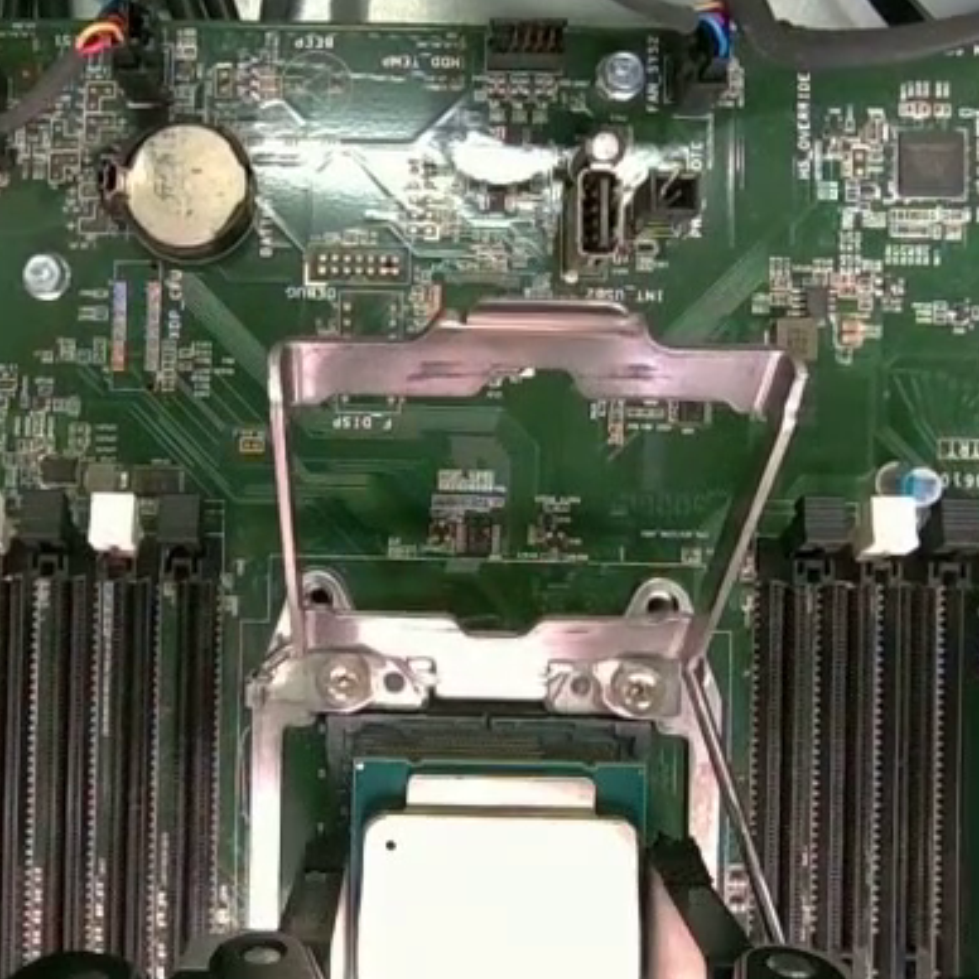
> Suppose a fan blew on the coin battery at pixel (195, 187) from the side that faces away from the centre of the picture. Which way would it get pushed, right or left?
right
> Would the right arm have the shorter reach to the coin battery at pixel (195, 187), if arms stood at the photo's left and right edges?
no
